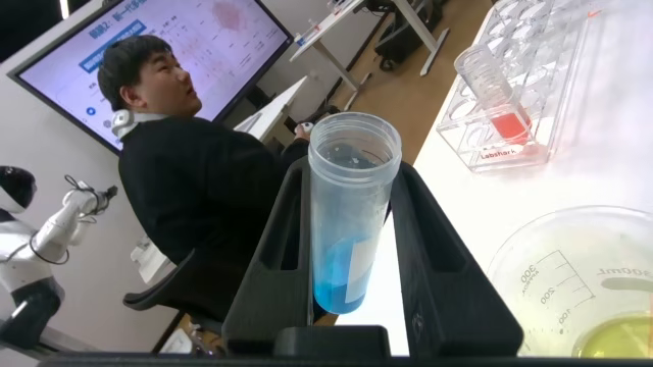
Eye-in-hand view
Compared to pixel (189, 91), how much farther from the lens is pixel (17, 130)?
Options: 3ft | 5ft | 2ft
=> 5ft
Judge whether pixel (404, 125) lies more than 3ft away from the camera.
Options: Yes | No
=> Yes
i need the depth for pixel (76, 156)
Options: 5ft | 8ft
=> 8ft
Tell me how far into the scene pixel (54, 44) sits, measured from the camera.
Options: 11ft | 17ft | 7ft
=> 7ft
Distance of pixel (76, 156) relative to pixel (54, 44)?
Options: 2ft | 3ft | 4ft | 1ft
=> 3ft
